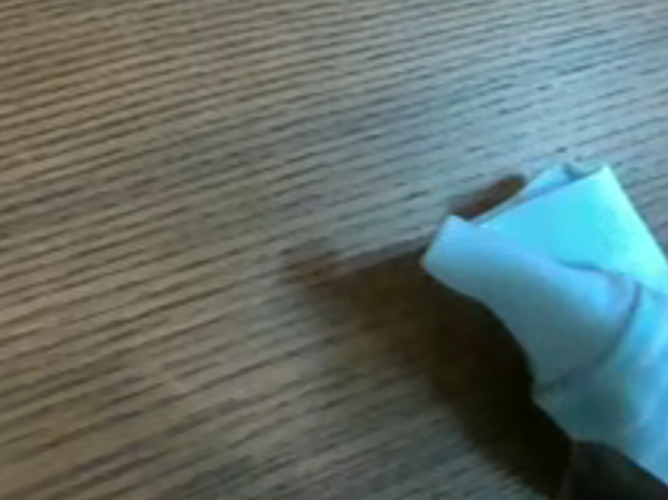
> Compared with the spot at (357,115), is the spot at (7,387) closer to the camera? Write 1 for yes and 0 for no.
1
> closest to cam between the spot at (61,426) and the spot at (381,498)? Reply in plain English.
The spot at (61,426) is nearer.
> How far away does the spot at (250,154) sit from the point where this was shot? No need to be exact. Reply in plain English.
The camera is 19cm from the spot at (250,154).
> Between the spot at (540,462) and the spot at (4,459), which is further from where the shot was taken? Reply in plain English.
The spot at (540,462) is the farther one.
